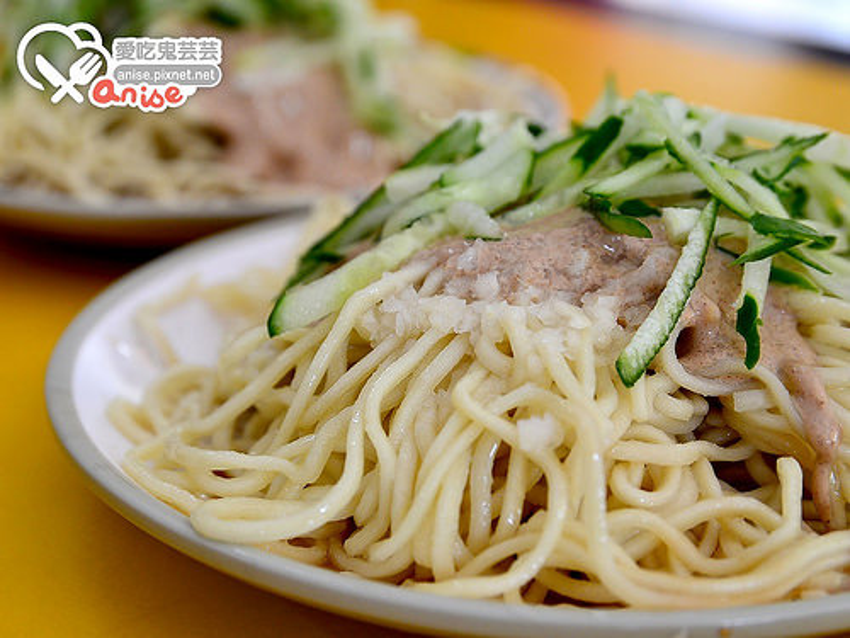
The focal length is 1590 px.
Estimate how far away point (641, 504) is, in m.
0.33
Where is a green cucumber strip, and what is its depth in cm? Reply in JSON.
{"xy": [373, 267], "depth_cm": 36.9}
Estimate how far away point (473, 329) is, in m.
0.35
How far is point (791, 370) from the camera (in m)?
0.35
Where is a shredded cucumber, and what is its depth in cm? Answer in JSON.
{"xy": [668, 300], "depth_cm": 34.1}
